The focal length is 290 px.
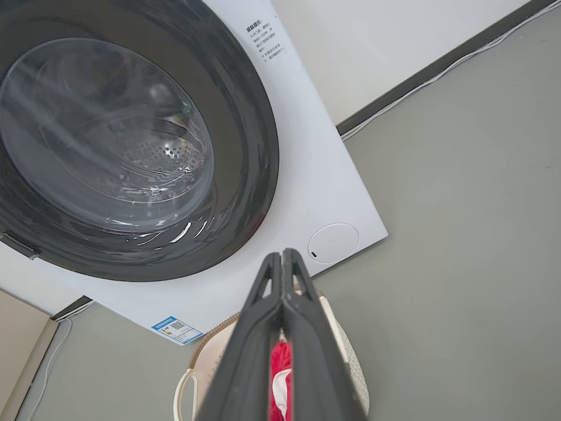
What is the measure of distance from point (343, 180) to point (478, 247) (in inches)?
10.89

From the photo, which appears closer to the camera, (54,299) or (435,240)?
(435,240)

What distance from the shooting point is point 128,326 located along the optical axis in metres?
1.016

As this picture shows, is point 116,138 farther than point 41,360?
No

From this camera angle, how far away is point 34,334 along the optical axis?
137.2 cm

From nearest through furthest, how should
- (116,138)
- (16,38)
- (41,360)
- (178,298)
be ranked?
(16,38), (116,138), (178,298), (41,360)

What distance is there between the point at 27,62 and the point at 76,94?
2.60 inches

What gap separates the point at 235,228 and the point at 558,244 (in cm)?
54.5

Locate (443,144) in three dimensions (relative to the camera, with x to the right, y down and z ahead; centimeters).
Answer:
(42.4, -17.1, 76.6)

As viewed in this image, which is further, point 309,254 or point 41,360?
point 41,360

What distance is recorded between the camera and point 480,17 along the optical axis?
99.2cm

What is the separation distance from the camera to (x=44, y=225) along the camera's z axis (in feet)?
1.660

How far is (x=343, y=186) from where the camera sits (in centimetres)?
57.7

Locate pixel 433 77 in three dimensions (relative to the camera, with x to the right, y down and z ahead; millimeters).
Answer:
(538, -466, 1044)

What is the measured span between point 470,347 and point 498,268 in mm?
150

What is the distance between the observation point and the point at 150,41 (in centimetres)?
37.9

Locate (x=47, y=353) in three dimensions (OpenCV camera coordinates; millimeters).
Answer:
(-1160, 709, 1343)

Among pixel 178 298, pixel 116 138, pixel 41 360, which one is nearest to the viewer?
pixel 116 138

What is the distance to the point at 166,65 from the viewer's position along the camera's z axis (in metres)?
0.398

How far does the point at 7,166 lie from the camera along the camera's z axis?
0.447m

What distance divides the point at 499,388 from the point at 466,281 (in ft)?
0.585

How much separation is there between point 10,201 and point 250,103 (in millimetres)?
430

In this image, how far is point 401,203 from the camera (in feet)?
2.328
